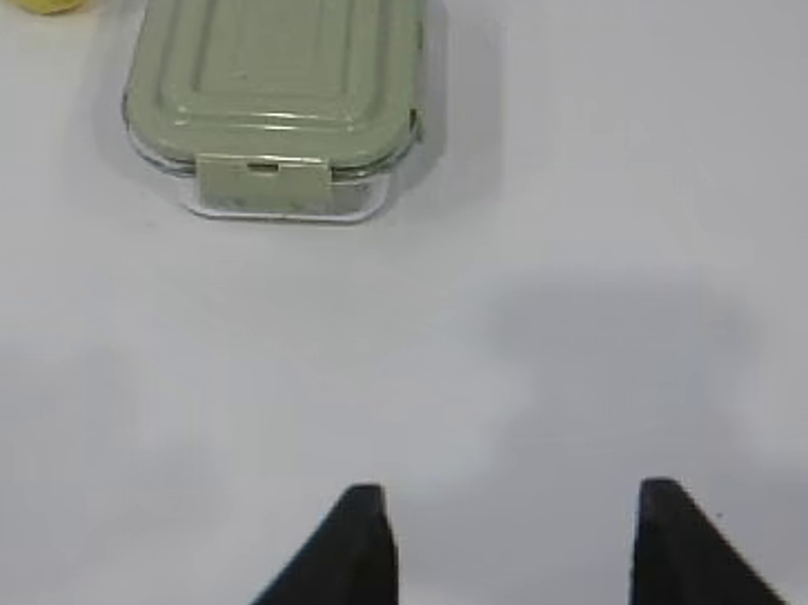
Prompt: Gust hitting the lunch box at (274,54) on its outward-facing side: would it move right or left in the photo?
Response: Right.

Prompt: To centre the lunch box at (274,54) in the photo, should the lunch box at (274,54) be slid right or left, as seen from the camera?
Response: Right.

